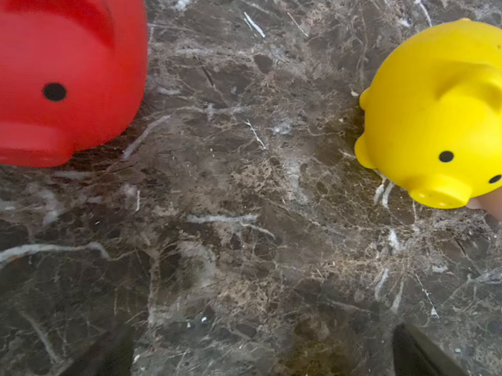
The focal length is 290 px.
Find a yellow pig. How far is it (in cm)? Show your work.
Location: (458, 122)
Edges: (418, 33), (494, 189)
Size in the image = sqrt((494 - 418)**2 + (189 - 33)**2) = 174 px
Actual size ~ 10.6 cm
Distance = focal length * actual size / size in the image = 290 * 10.6 / 174 = 17.7 cm
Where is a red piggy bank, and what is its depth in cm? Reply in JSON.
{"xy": [1, 19], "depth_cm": 9.5}
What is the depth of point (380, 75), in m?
0.213
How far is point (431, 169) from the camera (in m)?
0.178
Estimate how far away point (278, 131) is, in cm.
22.7
